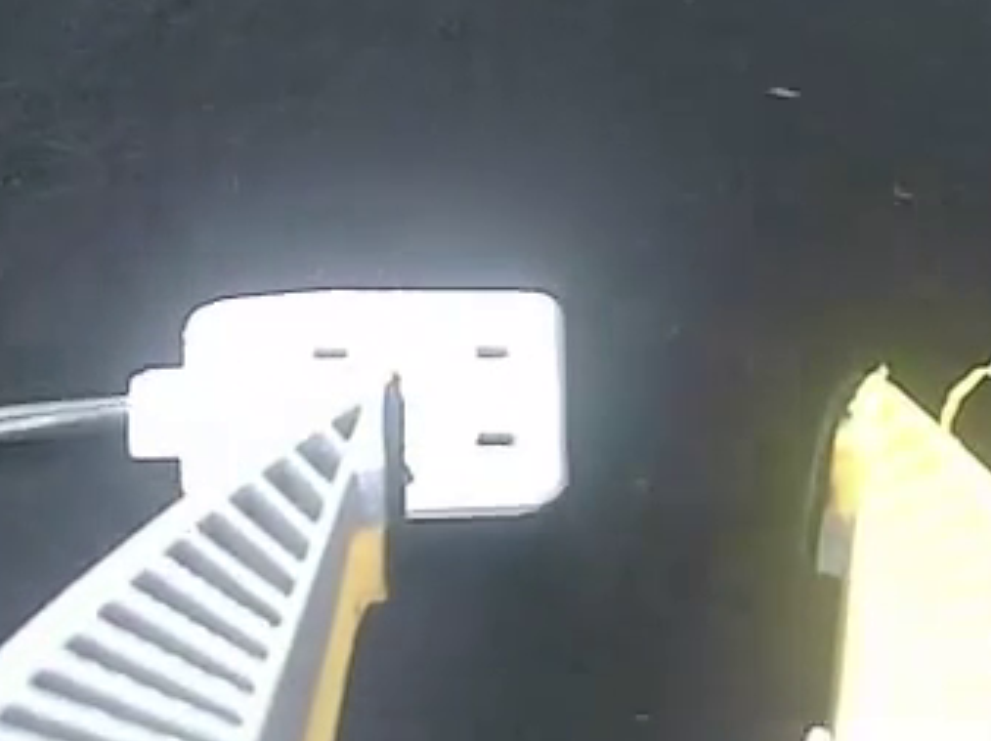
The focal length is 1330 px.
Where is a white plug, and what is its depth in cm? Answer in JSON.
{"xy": [479, 355], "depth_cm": 18.8}
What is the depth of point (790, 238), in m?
0.23
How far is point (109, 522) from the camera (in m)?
0.19
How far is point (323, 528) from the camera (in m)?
0.10
